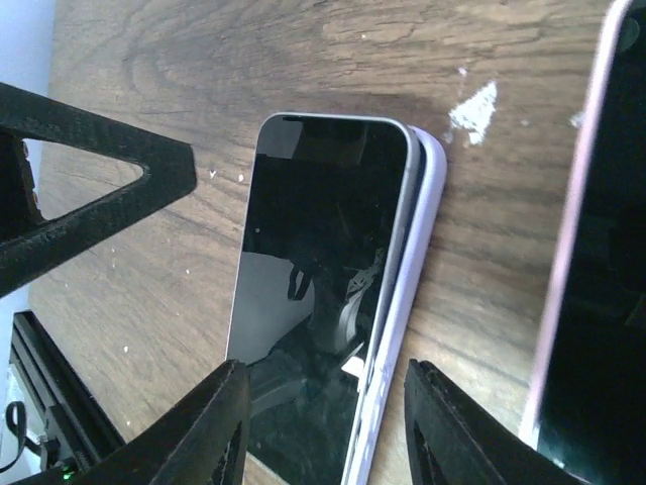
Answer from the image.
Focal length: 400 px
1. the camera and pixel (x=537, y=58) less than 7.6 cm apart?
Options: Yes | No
No
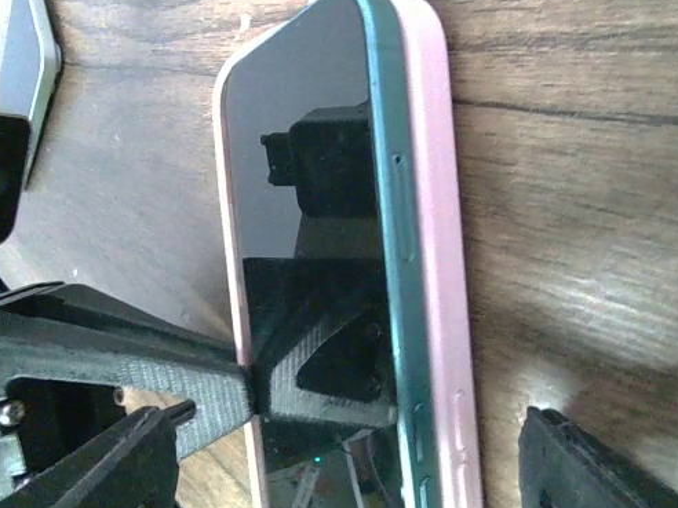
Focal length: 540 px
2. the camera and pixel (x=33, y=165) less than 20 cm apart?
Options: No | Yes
No
